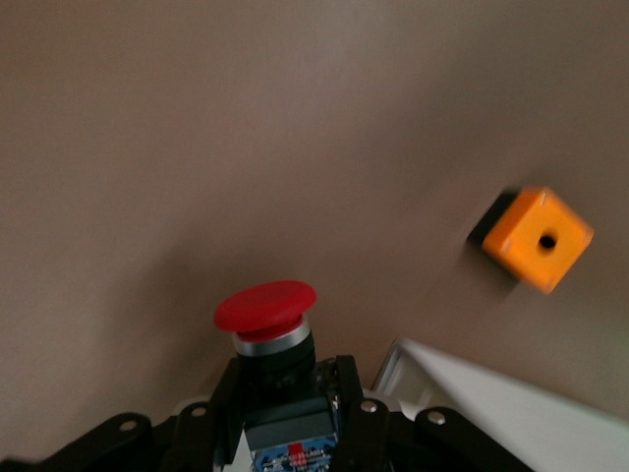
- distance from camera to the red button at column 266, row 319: 0.131 metres
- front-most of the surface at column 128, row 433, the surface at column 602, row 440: The surface at column 128, row 433
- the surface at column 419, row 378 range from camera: 0.401 metres
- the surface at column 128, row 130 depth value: 0.363 metres
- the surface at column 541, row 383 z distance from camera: 0.477 metres
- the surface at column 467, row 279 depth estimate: 0.439 metres
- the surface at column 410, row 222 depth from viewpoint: 0.419 metres
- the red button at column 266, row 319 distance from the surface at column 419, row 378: 0.322 metres
